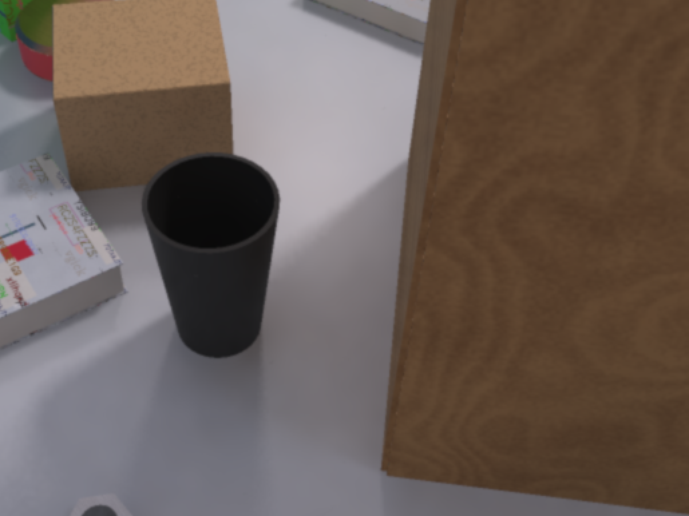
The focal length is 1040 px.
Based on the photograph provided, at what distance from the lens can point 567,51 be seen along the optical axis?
358mm

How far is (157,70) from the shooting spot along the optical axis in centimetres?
67.8

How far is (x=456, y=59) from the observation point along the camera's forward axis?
368 mm

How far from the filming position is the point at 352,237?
0.707 metres

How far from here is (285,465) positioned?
592 millimetres

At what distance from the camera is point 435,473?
0.583 meters

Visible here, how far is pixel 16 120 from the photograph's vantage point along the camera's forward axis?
2.513 feet

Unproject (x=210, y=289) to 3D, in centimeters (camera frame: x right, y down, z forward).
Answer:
(-7.4, 1.7, 57.3)

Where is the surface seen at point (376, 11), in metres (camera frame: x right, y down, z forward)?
(0.026, -0.201, 0.850)

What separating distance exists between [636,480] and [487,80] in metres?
0.287

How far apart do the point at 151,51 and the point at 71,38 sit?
0.188ft

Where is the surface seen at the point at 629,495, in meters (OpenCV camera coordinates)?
(0.156, 0.130, 0.578)

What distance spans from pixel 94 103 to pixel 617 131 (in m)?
0.388

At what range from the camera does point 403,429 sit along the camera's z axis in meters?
0.552

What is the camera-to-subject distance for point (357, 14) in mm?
863
